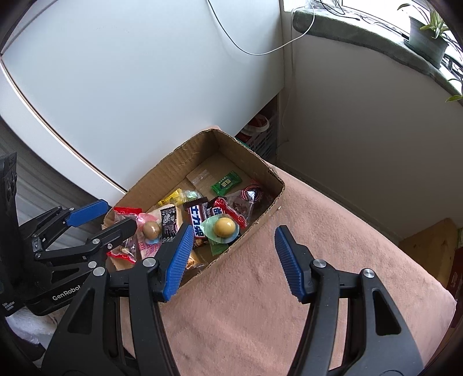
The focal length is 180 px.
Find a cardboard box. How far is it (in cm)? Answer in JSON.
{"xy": [200, 162], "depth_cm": 32.2}
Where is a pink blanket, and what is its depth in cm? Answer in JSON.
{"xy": [237, 320], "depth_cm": 19.8}
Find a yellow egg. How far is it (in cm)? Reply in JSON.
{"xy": [224, 227], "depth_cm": 22.3}
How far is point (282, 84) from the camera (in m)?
0.586
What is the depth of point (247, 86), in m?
0.443
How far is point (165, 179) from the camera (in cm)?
29.3
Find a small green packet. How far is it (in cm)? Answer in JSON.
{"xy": [230, 179], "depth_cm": 29.3}
